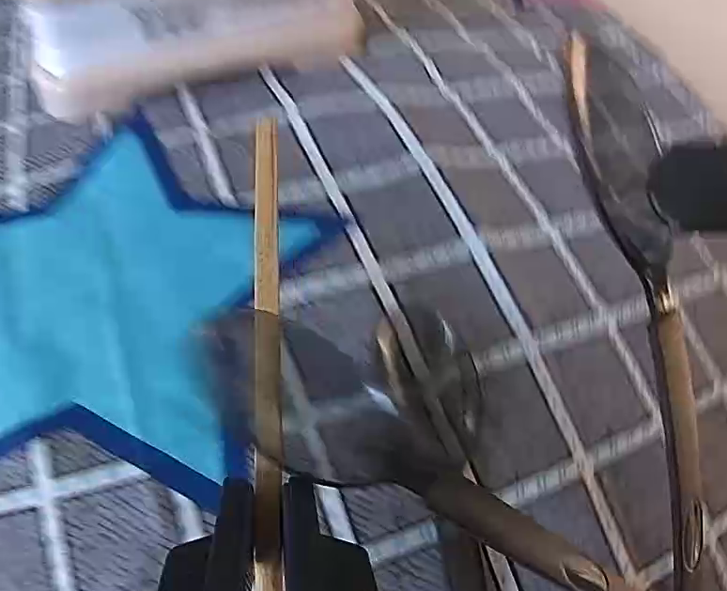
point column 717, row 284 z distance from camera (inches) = 9
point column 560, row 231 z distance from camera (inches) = 9
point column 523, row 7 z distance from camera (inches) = 13
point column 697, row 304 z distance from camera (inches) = 9
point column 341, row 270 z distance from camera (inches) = 8
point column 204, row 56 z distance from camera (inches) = 9
